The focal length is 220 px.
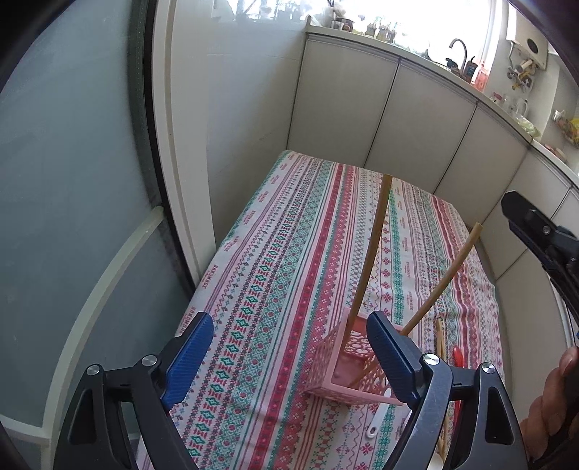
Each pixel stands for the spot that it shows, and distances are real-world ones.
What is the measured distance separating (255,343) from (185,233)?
15.8 centimetres

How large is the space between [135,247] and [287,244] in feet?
0.792

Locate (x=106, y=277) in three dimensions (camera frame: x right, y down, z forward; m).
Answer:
(-0.158, 0.021, 0.142)

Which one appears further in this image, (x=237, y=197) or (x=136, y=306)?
(x=237, y=197)

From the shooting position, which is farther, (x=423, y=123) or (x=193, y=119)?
(x=423, y=123)

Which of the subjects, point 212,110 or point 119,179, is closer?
point 119,179

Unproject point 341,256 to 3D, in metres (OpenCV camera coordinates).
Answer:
(0.087, 0.006, 0.373)

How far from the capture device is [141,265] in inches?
7.73

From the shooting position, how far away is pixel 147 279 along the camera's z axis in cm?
21.4

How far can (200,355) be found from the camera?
3.54 inches

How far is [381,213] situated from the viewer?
15.6 cm

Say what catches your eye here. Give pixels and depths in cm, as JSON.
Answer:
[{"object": "striped tablecloth", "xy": [290, 260], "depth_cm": 34.5}, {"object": "pink perforated basket", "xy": [349, 364], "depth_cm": 25.2}, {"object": "white spoon handle", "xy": [376, 419], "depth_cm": 20.6}, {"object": "taller chopstick", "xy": [372, 238], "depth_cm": 16.4}]

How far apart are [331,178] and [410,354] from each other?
0.516 meters

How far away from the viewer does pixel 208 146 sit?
417 mm

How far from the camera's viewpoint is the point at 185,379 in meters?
0.072

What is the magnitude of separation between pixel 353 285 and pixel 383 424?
0.213 metres

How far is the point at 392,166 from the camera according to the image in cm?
94.6

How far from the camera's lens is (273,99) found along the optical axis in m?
0.639
